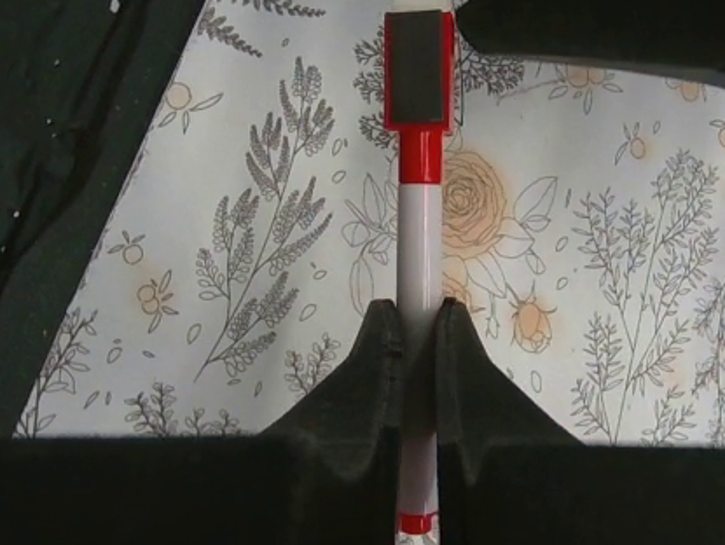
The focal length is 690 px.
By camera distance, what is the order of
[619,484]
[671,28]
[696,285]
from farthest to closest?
[696,285] → [671,28] → [619,484]

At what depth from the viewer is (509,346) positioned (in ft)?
0.842

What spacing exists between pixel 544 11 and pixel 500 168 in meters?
0.099

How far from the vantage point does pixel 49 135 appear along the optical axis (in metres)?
0.214

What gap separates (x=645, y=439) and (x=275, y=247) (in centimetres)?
17.0

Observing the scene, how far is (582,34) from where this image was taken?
0.160 m

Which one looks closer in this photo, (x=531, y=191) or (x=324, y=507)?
(x=324, y=507)

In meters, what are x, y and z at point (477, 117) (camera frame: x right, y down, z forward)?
(0.044, -0.059, 0.255)

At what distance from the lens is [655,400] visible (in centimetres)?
27.7

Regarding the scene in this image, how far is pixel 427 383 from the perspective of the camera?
5.15 inches

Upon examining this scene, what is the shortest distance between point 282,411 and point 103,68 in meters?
0.122

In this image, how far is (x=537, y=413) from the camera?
0.086 metres

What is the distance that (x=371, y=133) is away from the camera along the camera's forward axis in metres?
0.242

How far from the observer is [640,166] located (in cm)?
27.8

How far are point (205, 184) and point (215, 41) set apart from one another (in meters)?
0.048

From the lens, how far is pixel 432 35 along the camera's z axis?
0.129m

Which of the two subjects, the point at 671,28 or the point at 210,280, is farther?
the point at 210,280

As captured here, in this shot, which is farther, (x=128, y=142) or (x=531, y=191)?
(x=531, y=191)

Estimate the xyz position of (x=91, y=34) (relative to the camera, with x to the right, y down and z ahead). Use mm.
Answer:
(-84, -74, 217)

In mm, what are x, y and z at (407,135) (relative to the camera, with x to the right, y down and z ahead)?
(9, -27, 134)

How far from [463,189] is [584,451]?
0.223 meters

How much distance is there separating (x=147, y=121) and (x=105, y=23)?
0.033m

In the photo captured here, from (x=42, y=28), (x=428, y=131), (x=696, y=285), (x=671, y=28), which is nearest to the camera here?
(x=428, y=131)
